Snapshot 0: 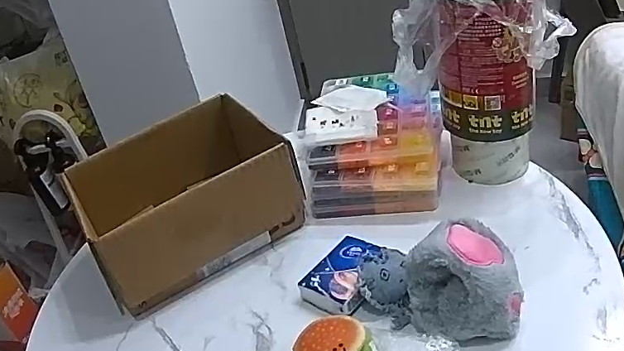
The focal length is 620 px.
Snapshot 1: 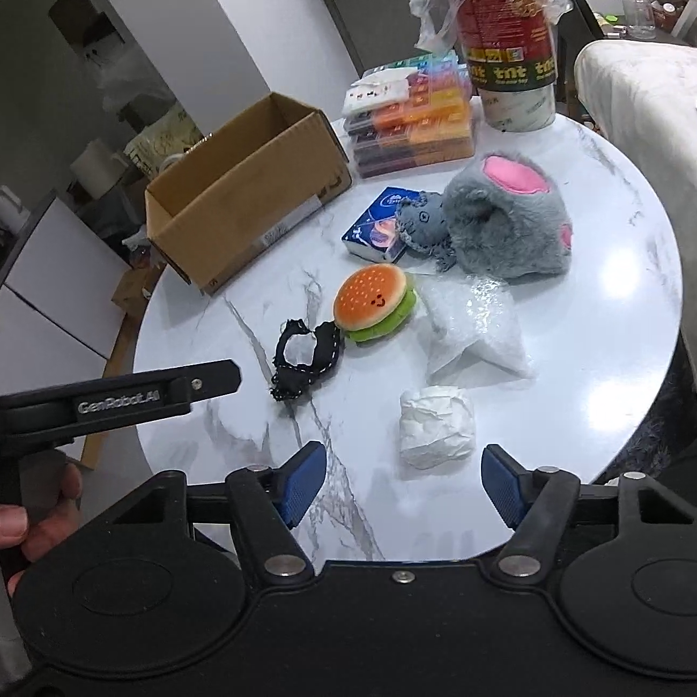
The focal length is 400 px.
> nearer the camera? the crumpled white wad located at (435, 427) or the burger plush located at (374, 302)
The crumpled white wad
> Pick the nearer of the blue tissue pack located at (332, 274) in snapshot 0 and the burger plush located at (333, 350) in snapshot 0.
The burger plush
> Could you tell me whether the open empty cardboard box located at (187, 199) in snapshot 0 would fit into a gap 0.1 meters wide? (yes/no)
No
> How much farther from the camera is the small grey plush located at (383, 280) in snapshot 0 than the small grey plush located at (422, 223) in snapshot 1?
0.205 meters
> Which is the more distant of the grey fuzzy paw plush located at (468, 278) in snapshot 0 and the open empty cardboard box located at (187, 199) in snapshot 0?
The open empty cardboard box
